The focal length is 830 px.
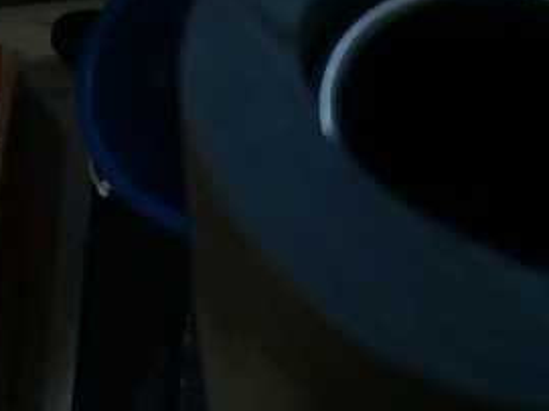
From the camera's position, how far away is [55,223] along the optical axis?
33.96 inches

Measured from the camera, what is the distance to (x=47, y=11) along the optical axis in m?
0.968

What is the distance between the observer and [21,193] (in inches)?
30.76

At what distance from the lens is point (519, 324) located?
0.136ft

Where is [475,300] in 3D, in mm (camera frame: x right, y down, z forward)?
(10, 5, 42)

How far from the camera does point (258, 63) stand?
4.9cm

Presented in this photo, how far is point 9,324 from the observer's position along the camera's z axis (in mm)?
741

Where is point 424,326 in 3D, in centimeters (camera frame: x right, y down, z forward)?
(0.7, 0.6, 4.0)

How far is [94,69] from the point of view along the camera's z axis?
2.063ft

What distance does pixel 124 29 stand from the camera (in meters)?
0.659

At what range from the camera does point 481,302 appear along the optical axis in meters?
0.042

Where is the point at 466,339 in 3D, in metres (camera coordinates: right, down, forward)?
(0.009, 0.006, 0.040)
